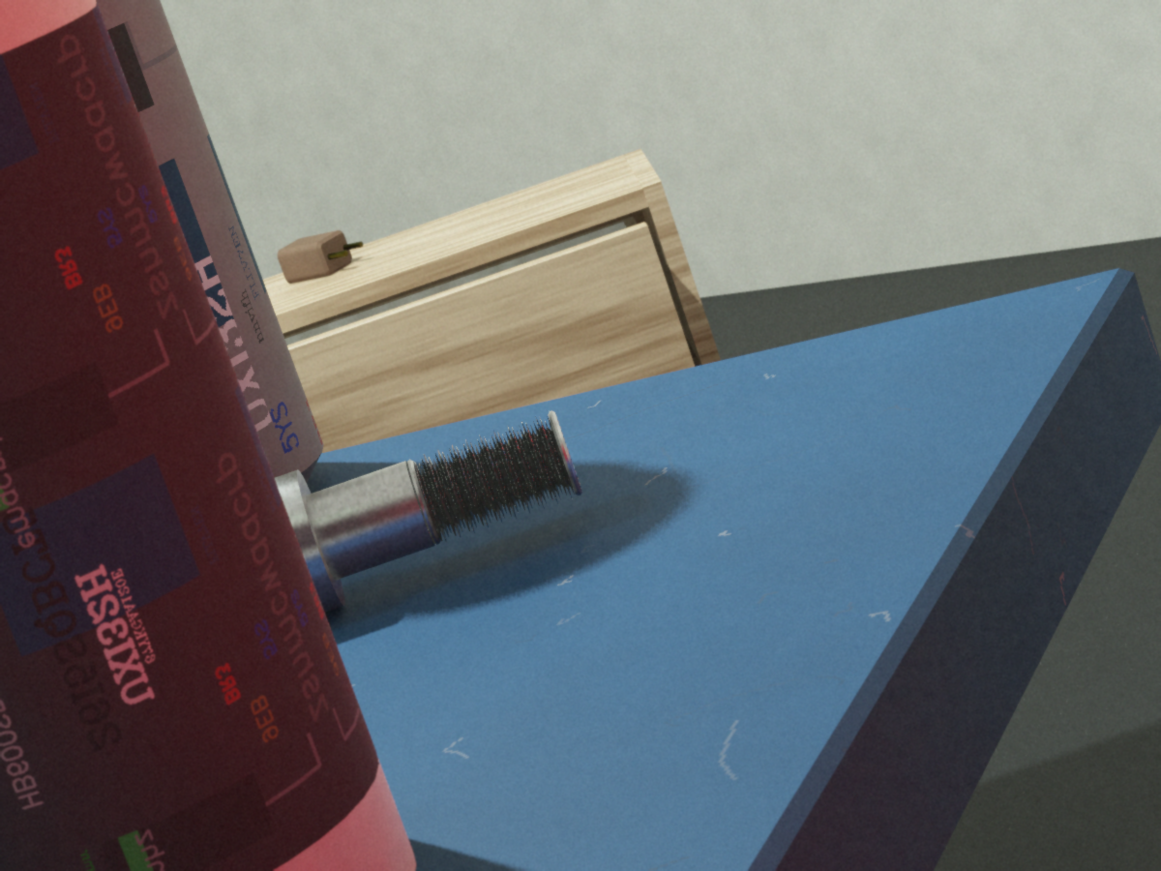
The camera sees the bolt at pixel (419, 503) at a depth of 55.4 cm.
In the depth comparison of the spot at pixel (752, 865) and the spot at pixel (1083, 312), the closer one is the spot at pixel (752, 865).
The spot at pixel (225, 712) and the spot at pixel (1057, 288) differ in depth, and the closer of them is the spot at pixel (225, 712).
Relative to the camera, the spot at pixel (642, 467) sits at a depth of 58.5 cm.
Of the spot at pixel (963, 476) and the spot at pixel (539, 789), the lower depth value goes to the spot at pixel (539, 789).
